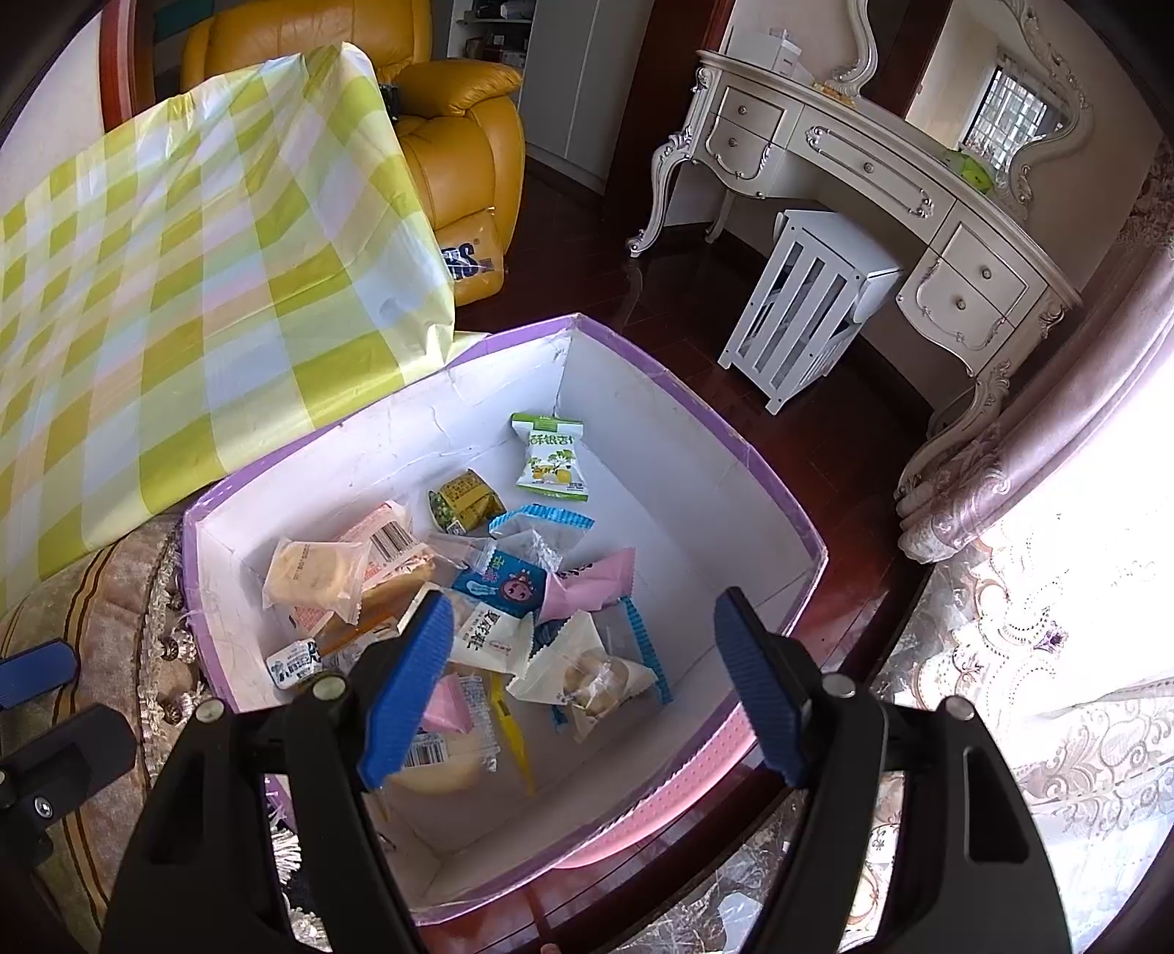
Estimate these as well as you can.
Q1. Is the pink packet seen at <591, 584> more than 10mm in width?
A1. yes

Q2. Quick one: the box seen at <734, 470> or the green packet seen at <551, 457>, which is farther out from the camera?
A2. the green packet

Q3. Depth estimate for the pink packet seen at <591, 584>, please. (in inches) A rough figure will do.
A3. 11in

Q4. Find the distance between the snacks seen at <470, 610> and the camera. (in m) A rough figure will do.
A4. 0.26m

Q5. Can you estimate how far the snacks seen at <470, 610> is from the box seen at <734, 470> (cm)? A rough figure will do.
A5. 19cm

